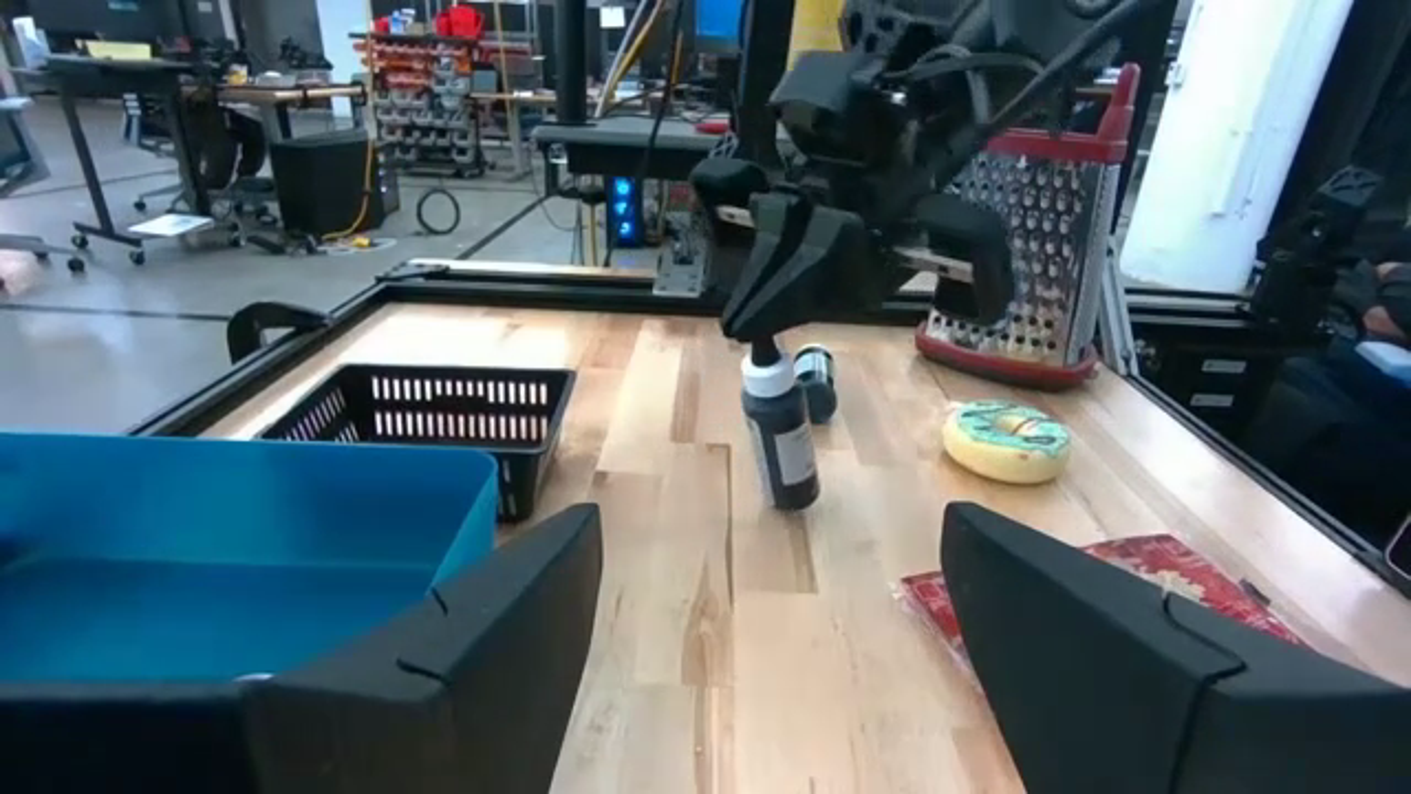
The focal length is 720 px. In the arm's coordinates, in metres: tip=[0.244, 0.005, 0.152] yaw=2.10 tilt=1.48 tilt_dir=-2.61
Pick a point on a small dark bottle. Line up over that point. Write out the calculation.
Small dark bottle: pixel (777, 448)
Going straight down, the gripper lands: below the image
Offset right in the image: about 0.027 m
Offset up in the image: about 0.254 m
Image right, in the arm's axes = (cos(yaw), sin(yaw)) = (cos(2.10), sin(2.10)) = (-0.505, 0.863)
Image up, in the arm's axes = (-sin(yaw), cos(yaw)) = (-0.863, -0.505)
Move = offset right * image right + offset up * image up = 0.027 * (-0.505, 0.863) + 0.254 * (-0.863, -0.505) = (-0.233, -0.105) m
Goal = tip + move = (0.244, 0.005) + (-0.233, -0.105) = (0.011, -0.100) m
Distance to move = sqrt((-0.233)^2 + (-0.105)^2) = 0.256 m
Lined up already (within 0.02 m)? 0.256 >= 0.02, so no
